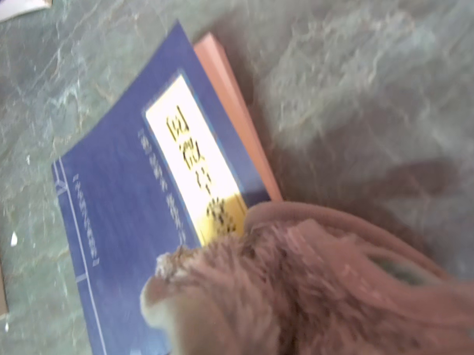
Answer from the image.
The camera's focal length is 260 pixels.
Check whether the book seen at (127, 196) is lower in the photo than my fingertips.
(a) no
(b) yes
a
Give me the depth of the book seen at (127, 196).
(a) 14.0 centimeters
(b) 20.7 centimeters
a
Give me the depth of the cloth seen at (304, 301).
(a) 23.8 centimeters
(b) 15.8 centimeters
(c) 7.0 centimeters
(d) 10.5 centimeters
c
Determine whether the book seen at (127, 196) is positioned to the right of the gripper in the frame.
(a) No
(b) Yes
a
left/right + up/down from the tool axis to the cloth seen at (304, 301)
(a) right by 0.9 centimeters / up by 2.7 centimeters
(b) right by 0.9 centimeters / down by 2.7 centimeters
a
